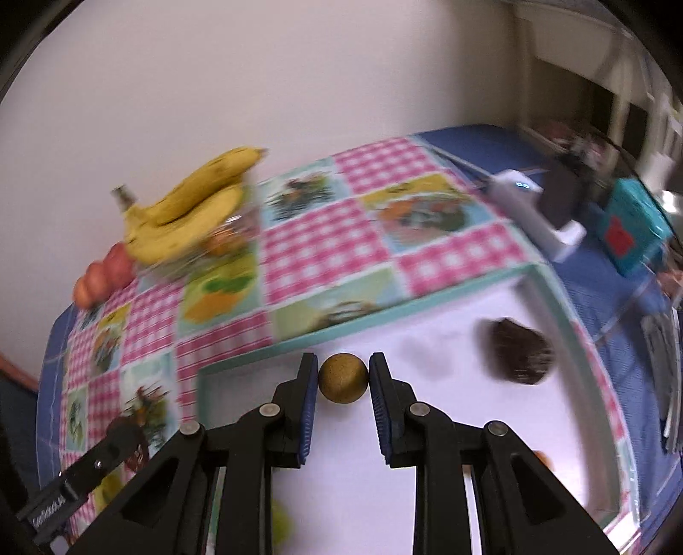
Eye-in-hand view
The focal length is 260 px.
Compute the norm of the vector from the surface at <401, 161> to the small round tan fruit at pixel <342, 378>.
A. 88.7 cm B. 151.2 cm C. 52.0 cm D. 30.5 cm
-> D
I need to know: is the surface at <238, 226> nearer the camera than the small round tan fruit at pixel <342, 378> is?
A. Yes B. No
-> B
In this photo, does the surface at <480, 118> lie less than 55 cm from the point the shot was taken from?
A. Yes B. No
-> A
